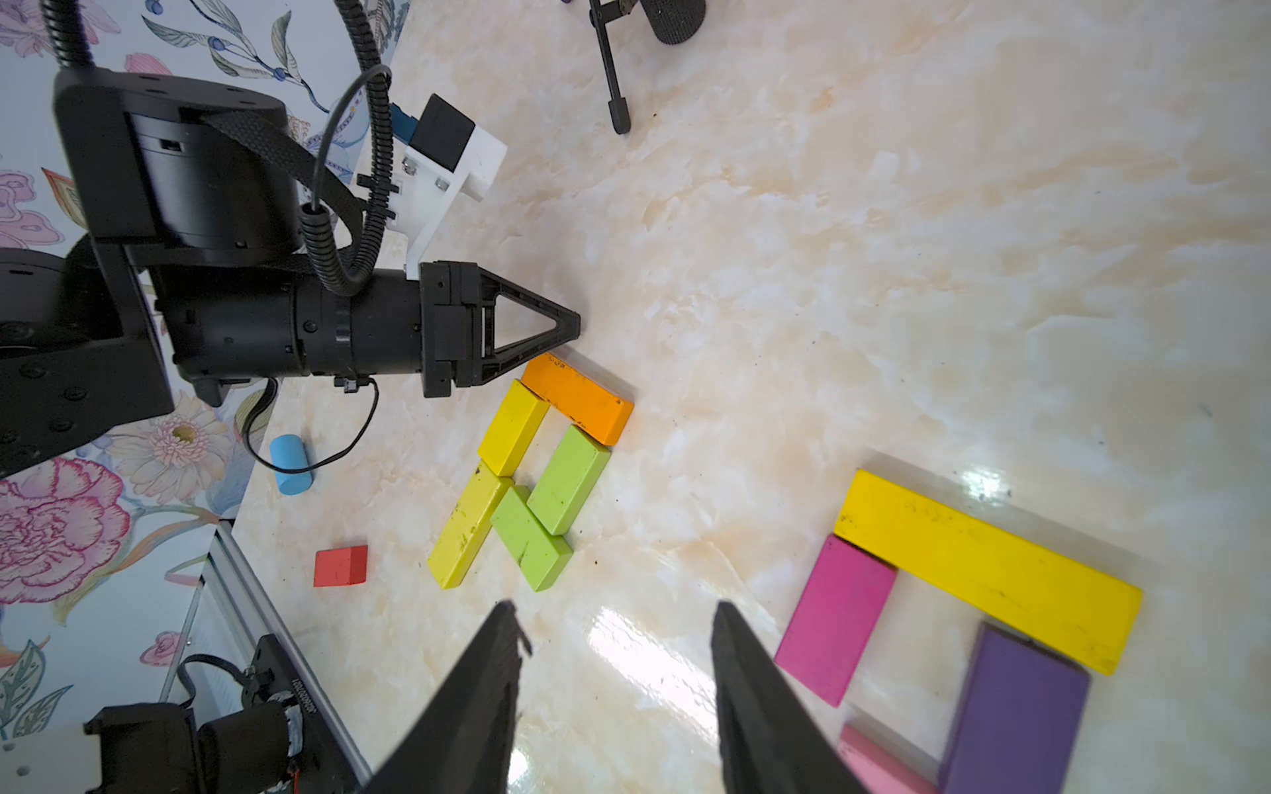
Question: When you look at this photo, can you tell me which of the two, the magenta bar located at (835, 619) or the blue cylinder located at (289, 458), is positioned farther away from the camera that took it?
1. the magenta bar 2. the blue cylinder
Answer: 2. the blue cylinder

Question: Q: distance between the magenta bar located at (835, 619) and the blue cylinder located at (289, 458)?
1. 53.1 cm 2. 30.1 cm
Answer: 1. 53.1 cm

